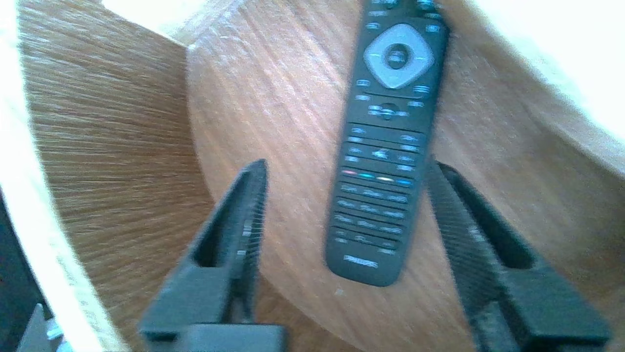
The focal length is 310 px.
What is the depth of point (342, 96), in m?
0.200
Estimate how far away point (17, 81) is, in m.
0.133
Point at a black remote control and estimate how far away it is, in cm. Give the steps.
Pixel: (404, 32)
Opposite edges: (342, 133), (428, 147)
Size in the image = sqrt((428 - 342)**2 + (147 - 133)**2) = 87 px
Physical size ~ 4.9 cm
Distance = focal length * physical size / size in the image = 310 * 4.9 / 87 = 17.5 cm
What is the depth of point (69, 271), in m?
0.130
